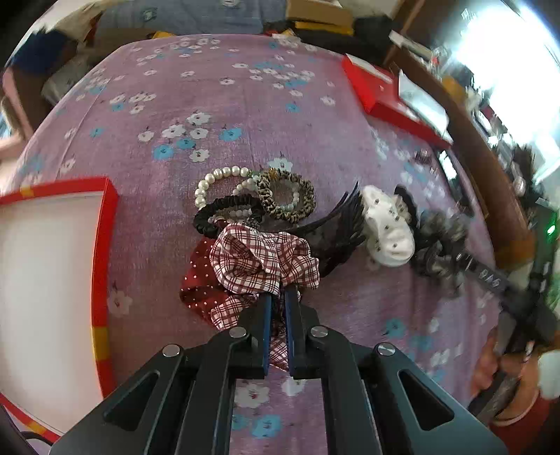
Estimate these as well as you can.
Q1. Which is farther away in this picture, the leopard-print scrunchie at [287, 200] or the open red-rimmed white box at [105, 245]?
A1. leopard-print scrunchie

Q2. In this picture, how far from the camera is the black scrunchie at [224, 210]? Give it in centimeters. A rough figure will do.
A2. 17

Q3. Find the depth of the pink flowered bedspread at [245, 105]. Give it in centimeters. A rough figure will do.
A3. 25

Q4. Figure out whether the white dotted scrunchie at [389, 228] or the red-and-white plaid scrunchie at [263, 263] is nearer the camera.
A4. red-and-white plaid scrunchie

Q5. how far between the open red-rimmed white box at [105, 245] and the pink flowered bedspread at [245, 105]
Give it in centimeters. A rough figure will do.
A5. 23

